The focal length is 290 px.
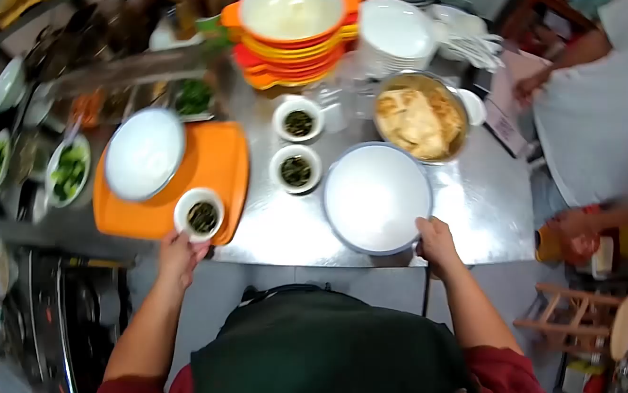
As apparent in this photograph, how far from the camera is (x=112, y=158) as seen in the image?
0.499 metres

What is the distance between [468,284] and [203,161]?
21.68 inches

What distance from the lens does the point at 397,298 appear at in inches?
50.40

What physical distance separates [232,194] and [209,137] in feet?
0.457

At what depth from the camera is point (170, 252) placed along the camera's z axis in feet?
1.458

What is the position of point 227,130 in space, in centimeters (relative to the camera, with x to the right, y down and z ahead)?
(-18.2, -13.7, 58.2)

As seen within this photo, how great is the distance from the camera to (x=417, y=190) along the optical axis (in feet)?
1.623

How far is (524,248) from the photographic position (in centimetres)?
55.5

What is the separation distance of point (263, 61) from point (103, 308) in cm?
114.3

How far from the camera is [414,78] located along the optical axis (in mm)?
618

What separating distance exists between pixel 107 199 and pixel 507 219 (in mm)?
949

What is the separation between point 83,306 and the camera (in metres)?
0.847

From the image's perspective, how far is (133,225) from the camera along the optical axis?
1.945ft

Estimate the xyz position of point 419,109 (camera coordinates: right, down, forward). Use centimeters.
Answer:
(21.3, -17.7, 54.4)

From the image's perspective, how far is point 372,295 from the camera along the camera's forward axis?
49.19 inches

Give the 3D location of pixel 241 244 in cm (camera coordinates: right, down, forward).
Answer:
(-49.2, 32.6, 191.1)

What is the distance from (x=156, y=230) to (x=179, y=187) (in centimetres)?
12.2

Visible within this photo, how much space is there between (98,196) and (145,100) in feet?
0.842
